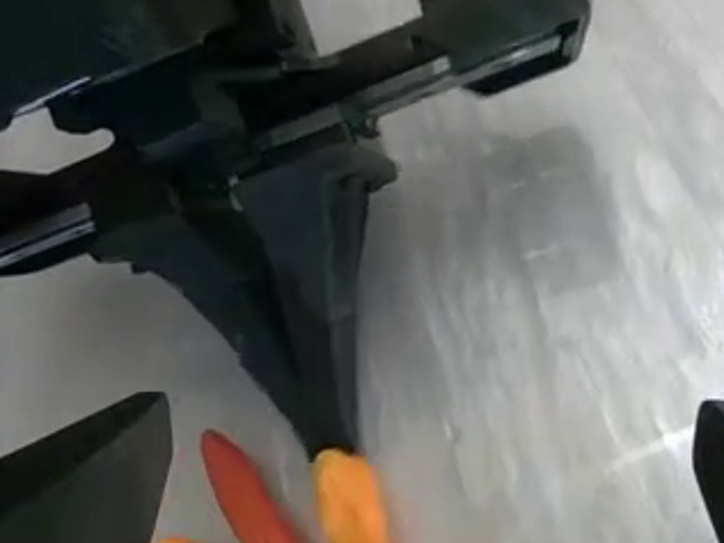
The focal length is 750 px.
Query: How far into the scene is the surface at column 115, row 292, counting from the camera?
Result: 25.2 centimeters
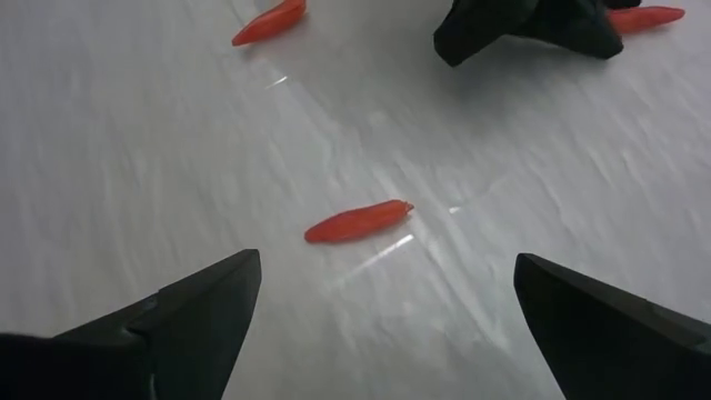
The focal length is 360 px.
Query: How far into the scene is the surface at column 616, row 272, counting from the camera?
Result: 17.7 centimeters
